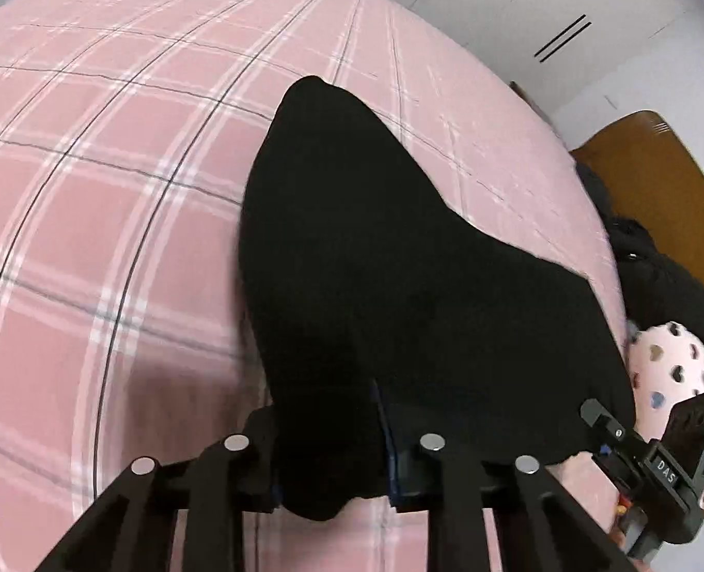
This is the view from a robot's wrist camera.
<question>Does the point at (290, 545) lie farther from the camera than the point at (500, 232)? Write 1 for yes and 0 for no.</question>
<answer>0</answer>
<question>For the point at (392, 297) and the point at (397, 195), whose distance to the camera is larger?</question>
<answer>The point at (397, 195).</answer>
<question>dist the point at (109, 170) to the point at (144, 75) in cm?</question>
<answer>10.3 cm.</answer>
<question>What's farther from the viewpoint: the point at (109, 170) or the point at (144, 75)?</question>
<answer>The point at (144, 75).</answer>
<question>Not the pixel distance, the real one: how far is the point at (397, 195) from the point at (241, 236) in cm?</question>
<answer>11.3 cm.</answer>
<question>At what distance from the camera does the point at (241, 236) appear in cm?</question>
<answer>15.9 cm.</answer>
